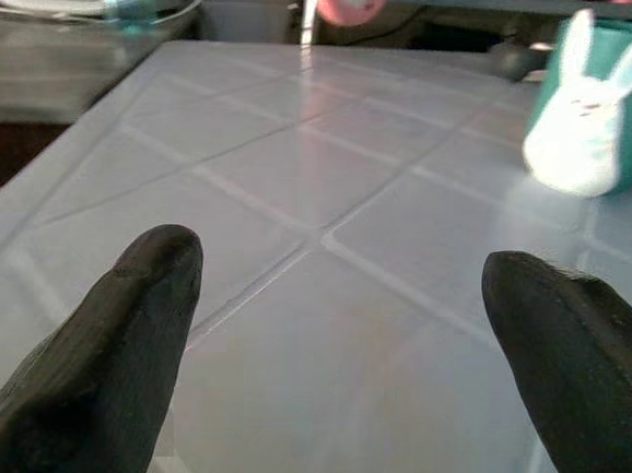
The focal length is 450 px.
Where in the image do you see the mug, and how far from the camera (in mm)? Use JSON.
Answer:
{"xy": [604, 103], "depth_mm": 253}

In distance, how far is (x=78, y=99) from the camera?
39.5 cm

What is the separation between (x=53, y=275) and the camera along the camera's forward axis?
0.594ft

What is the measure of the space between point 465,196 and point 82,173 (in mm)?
232

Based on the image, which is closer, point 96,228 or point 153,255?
point 153,255

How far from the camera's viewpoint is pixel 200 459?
120 millimetres

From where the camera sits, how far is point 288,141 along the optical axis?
1.071 feet

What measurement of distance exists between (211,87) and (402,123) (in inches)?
7.72

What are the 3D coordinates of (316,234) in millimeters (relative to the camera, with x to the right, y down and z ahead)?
(0, -1, 222)

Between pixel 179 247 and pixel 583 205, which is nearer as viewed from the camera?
pixel 179 247

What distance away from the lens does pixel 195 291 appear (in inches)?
3.91

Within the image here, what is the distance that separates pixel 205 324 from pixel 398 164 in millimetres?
190

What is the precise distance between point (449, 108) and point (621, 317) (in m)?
0.391

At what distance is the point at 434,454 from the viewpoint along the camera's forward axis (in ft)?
0.414

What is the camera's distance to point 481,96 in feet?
1.552

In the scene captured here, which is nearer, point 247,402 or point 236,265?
point 247,402

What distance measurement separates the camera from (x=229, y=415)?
13.2 cm

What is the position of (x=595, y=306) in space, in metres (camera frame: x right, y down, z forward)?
(0.046, 0.011, 0.072)
